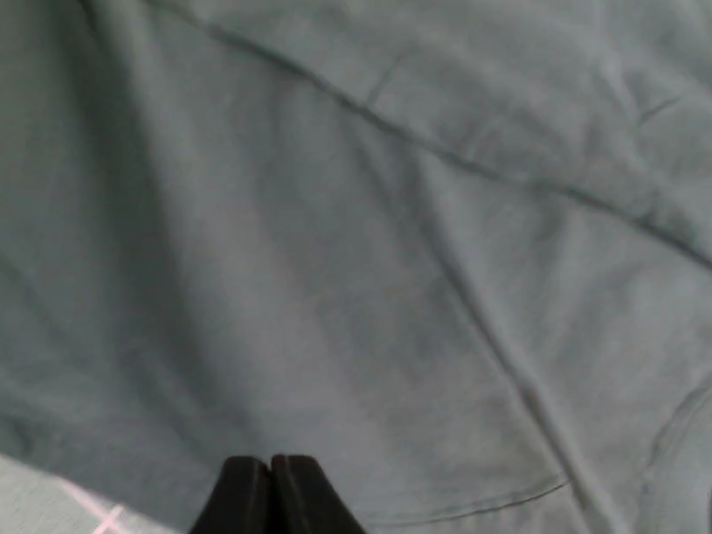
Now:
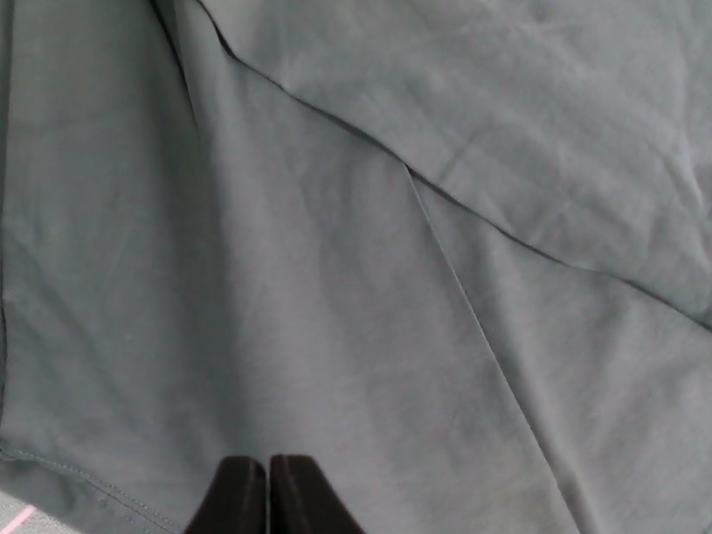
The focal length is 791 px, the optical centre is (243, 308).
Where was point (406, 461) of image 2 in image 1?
[362, 382]
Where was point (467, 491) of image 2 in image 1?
[426, 406]
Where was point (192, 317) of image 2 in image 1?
[132, 255]
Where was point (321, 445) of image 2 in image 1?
[276, 369]
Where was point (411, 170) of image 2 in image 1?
[338, 97]
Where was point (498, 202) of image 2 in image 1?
[429, 121]
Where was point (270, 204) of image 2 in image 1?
[202, 138]
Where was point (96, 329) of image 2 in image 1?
[34, 273]
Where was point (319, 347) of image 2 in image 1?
[264, 275]
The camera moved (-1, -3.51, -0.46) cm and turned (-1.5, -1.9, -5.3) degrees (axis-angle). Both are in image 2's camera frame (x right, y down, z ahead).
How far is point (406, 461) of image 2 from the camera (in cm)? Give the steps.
Match in image 1: (362, 382)
Lens distortion: small
Without the rotation = (362, 382) rotated by (1.5, 1.9, 5.3) degrees = (382, 373)
Disparity in y = 373 − 461 = -88 px
Pixels from centre = 373 − 308 = 65 px
Depth = (focal length × move down − pixels from centre × move ahead) ÷ disparity = (791 × (-3.51) − 65 × (-0.46)) ÷ (-88) = (-2776.41 − (-29.9)) ÷ (-88) = -2746.51 ÷ (-88) = 31.2 cm
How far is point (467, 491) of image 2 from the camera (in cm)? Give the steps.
Match in image 1: (426, 406)
Lens distortion: small
Without the rotation = (426, 406) rotated by (1.5, 1.9, 5.3) degrees = (444, 404)
Disparity in y = 404 − 491 = -87 px
Pixels from centre = 404 − 308 = 96 px
Depth = (focal length × move down − pixels from centre × move ahead) ÷ disparity = (791 × (-3.51) − 96 × (-0.46)) ÷ (-87) = (-2776.41 − (-44.16)) ÷ (-87) = -2732.25 ÷ (-87) = 31.4 cm
